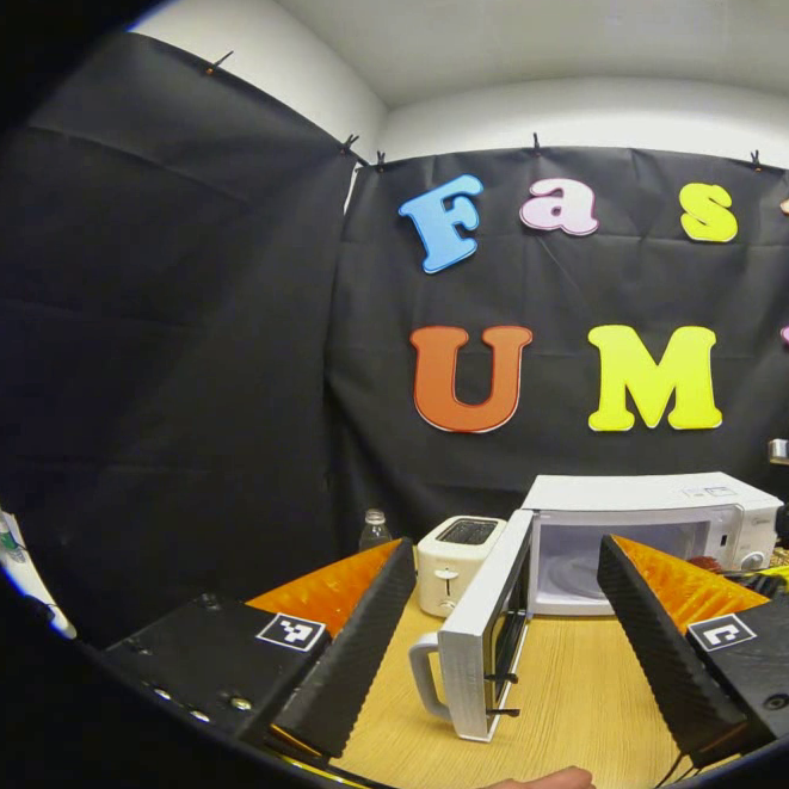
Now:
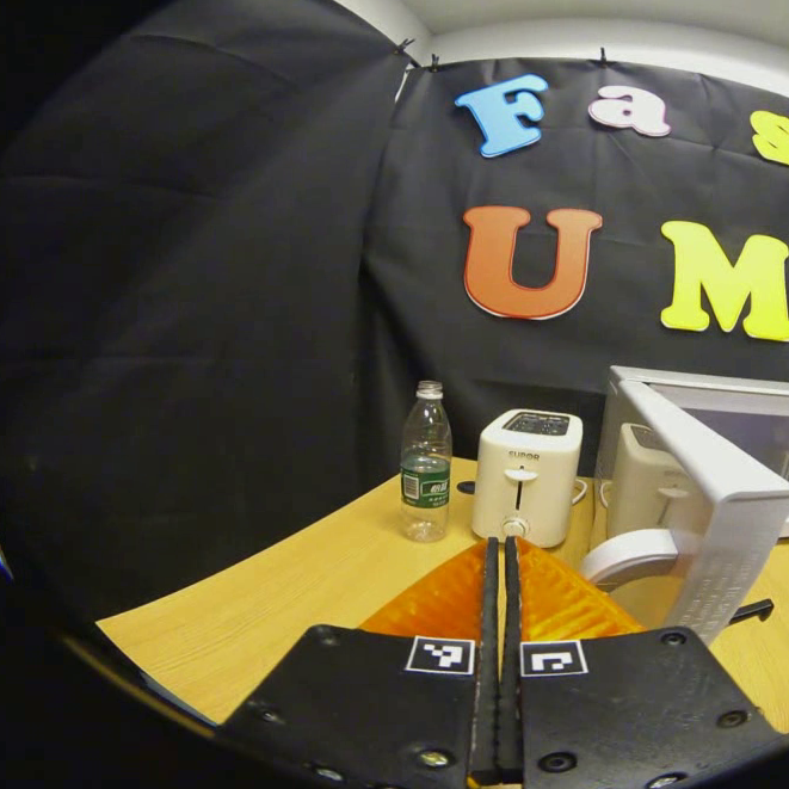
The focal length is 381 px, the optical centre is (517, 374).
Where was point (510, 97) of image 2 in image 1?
[448, 203]
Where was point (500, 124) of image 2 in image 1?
[439, 236]
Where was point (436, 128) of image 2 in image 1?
[383, 239]
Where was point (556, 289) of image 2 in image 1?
[493, 405]
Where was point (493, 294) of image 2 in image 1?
[439, 411]
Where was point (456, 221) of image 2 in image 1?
[404, 341]
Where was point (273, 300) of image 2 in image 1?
[252, 420]
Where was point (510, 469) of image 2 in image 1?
[438, 570]
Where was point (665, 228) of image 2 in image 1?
[591, 335]
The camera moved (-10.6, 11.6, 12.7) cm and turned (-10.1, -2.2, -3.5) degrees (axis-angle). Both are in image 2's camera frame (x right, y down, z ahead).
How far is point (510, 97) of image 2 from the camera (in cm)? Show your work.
In image 1: (448, 203)
Lens distortion: too large to triangulate
Depth ≈ 79.7 cm
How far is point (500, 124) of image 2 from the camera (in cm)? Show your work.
In image 1: (439, 236)
Lens distortion: too large to triangulate
Depth ≈ 79.9 cm
